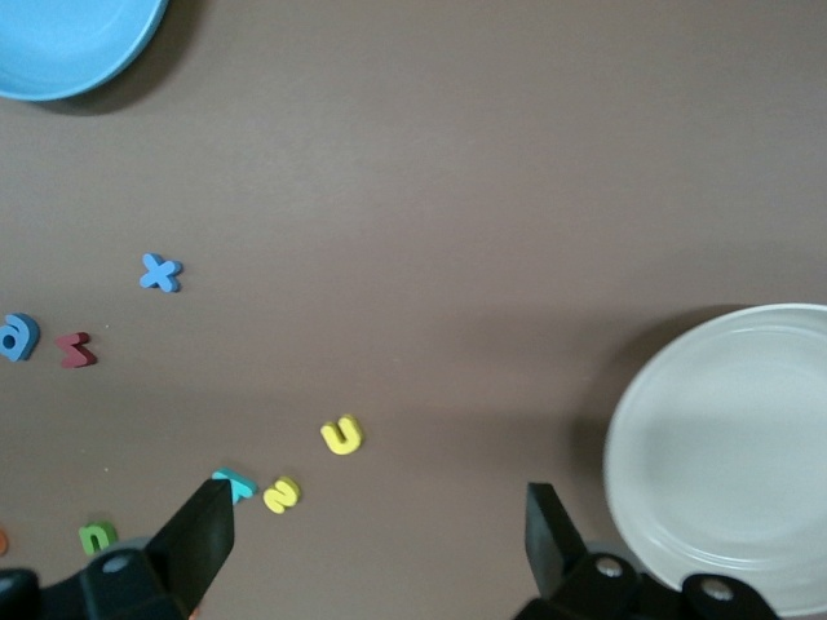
Input: Figure out whether the plate @ 716,459 lies left or right of the hand. Tell me briefly.
Output: Compared with the jaws, the plate @ 716,459 is off to the right.
Input: Robot self-check: advance 22cm in gripper direction; still short of the plate @ 716,459?
Output: no
